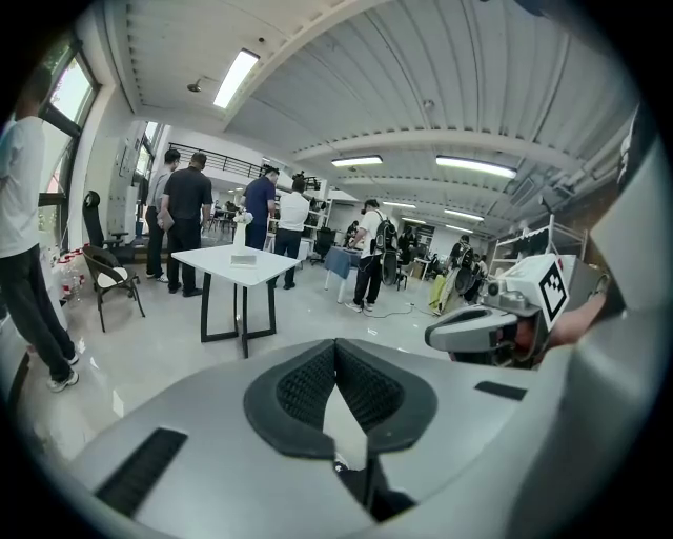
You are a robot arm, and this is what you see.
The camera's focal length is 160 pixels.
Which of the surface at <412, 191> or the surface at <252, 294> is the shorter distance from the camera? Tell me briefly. Going with the surface at <252, 294>.
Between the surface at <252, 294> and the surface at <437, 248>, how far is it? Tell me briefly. My estimate is 21.1 feet.
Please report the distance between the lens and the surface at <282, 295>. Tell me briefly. It's roughly 7.5 feet from the lens.
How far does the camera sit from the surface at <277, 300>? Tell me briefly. Roughly 6.8 feet from the viewpoint.
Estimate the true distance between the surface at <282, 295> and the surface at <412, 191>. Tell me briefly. Just about 16.6 feet.
